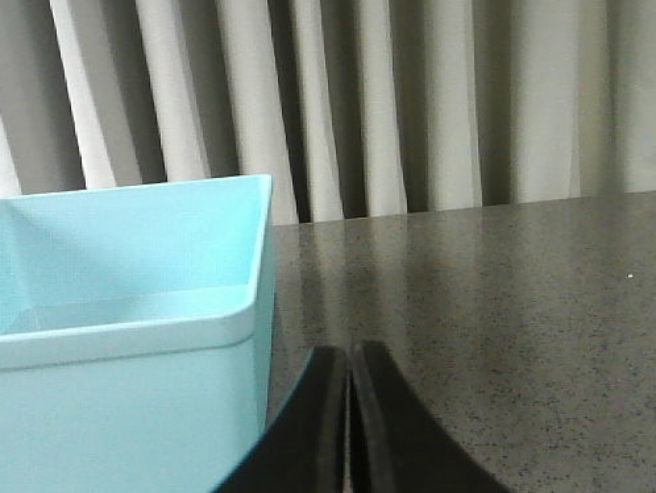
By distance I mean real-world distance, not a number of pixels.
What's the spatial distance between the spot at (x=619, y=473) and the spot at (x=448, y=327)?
17.9 cm
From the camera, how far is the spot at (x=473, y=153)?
75.1 cm
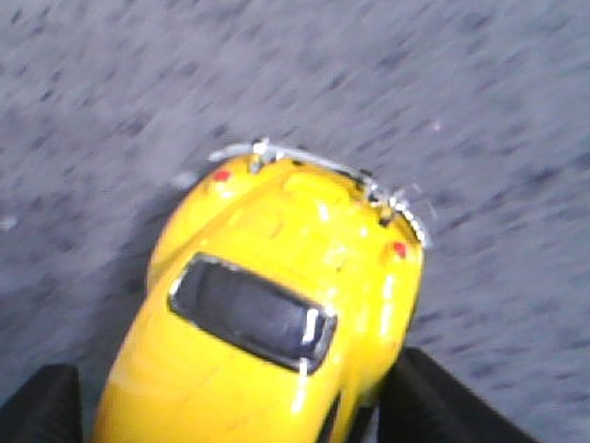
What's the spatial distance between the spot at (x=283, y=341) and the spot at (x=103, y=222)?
7.7 cm
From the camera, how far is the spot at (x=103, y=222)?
15.9 cm
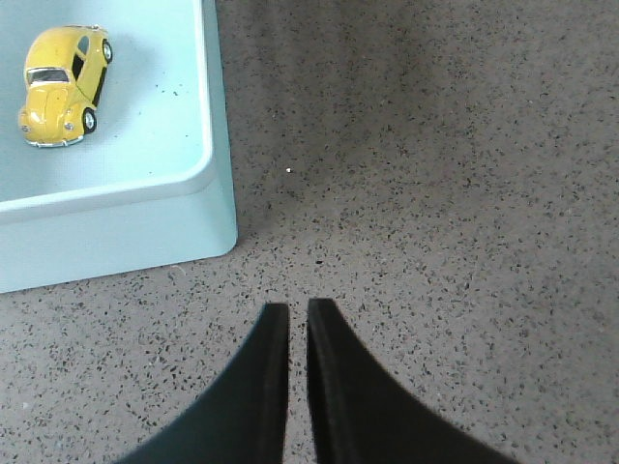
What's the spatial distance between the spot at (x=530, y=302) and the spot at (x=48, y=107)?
33.0 cm
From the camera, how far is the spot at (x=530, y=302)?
26.5 cm
